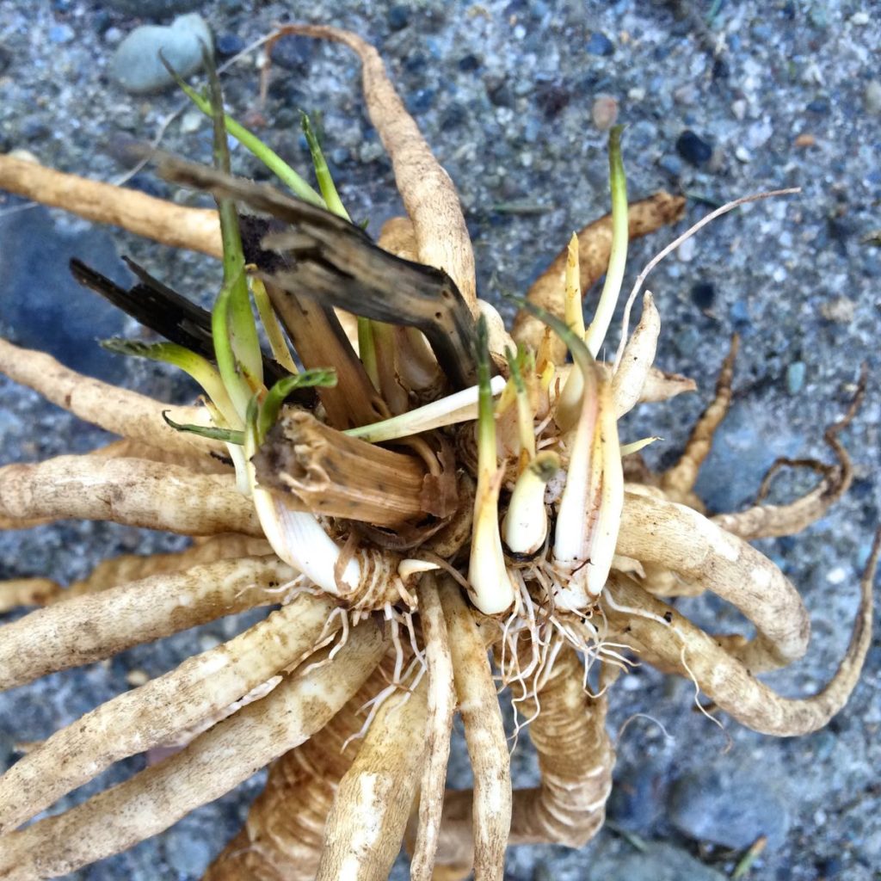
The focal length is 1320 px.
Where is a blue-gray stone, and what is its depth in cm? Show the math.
Location: (728, 807)
Edges: (670, 795), (788, 820)
Size in pixels = √((788 − 670)² + (820 − 795)²) = 121 px
Actual size ≈ 2.9 cm
Depth = focal length × actual size ÷ size in pixels = 1320 × 2.9 ÷ 121 = 31.6 cm
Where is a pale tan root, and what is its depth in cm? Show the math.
Location: (410, 168)
Edges: (334, 27), (474, 310)
Size in pixels = √((474 − 334)² + (310 − 27)²) = 316 px
Actual size ≈ 6.0 cm
Depth = focal length × actual size ÷ size in pixels = 1320 × 6.0 ÷ 316 = 25.1 cm
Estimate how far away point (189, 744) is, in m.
0.24
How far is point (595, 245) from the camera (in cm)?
27.7
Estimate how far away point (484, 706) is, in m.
0.23
